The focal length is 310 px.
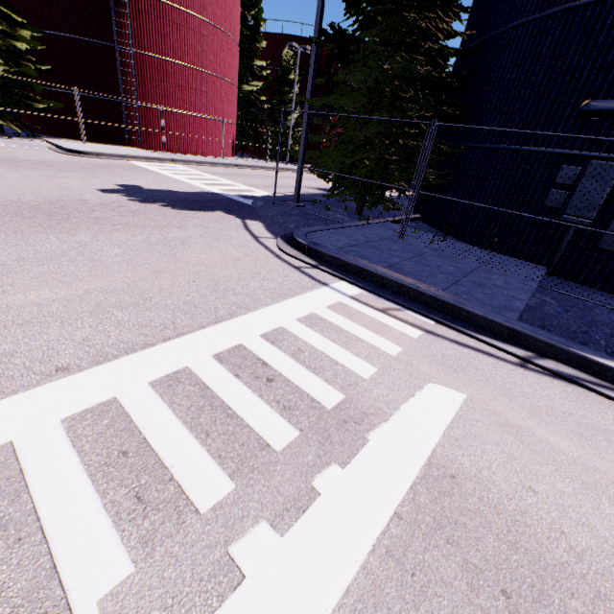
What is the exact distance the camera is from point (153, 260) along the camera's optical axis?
5.63m

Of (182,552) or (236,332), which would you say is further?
(236,332)

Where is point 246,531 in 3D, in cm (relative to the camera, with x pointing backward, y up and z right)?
(-200, -146, -40)

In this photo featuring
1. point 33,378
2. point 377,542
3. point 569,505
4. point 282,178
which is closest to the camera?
point 377,542

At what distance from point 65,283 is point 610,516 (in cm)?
657

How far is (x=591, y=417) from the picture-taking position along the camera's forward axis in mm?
3521

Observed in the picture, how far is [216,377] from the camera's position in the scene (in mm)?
3201

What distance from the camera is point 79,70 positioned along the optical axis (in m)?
20.6

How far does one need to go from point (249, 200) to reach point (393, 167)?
5537 millimetres

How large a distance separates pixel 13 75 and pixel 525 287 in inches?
1162

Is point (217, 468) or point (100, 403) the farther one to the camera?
point (100, 403)

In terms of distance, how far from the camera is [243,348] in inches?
146

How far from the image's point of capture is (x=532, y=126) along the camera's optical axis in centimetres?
841

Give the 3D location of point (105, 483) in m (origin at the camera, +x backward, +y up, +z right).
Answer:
(-2.13, -1.22, -1.40)

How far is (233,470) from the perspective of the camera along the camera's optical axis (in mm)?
2346

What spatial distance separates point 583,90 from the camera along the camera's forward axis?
7398 mm

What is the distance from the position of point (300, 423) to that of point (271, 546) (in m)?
1.01

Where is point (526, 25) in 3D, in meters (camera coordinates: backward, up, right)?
(-8.51, 7.80, 6.08)

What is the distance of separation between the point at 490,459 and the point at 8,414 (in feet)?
13.6

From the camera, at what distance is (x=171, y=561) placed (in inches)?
71.0

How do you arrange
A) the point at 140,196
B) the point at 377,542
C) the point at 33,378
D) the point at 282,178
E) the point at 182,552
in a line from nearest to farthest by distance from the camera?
the point at 182,552 < the point at 377,542 < the point at 33,378 < the point at 140,196 < the point at 282,178

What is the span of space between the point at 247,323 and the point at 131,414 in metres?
1.85

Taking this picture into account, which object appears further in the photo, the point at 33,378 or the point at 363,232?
the point at 363,232
